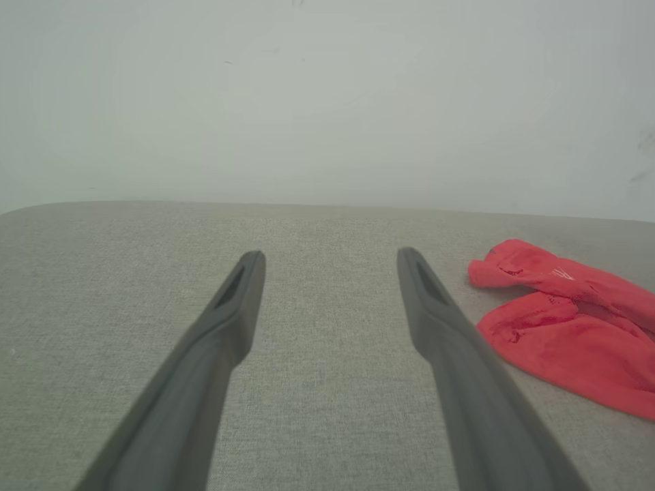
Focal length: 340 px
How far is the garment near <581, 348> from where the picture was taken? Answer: 247 mm.
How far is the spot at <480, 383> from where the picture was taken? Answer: 61 mm.
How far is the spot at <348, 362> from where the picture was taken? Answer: 248 mm.
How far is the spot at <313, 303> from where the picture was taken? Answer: 295 mm.
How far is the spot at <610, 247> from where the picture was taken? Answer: 419 mm.
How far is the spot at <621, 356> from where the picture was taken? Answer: 236 mm.
